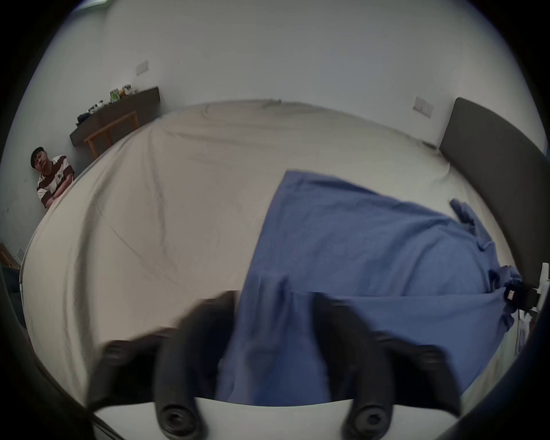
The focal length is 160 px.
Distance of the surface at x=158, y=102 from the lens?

915 mm

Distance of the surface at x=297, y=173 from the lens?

281 mm

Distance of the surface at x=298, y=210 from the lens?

221 mm

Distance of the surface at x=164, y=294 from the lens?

133 mm

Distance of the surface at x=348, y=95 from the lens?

761 mm

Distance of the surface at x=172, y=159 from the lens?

315 mm

